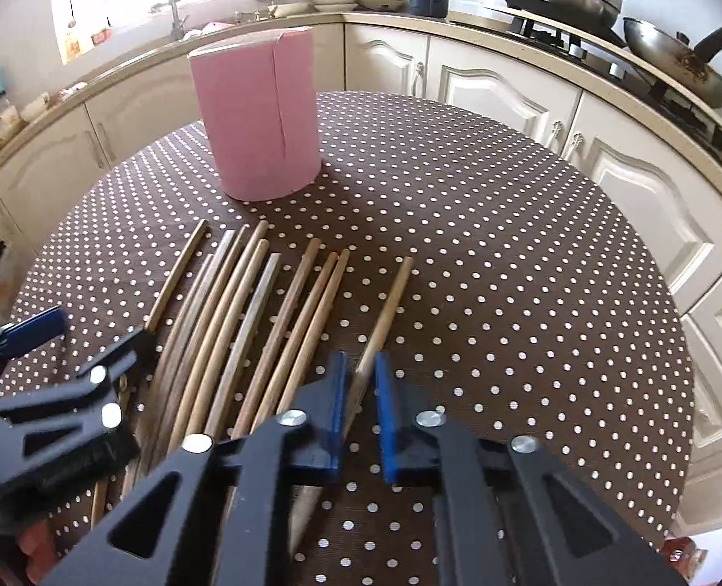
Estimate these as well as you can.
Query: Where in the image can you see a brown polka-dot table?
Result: <509, 254>
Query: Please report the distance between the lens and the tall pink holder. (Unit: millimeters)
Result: 153mm
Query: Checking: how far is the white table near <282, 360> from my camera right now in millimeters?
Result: can't see any white table
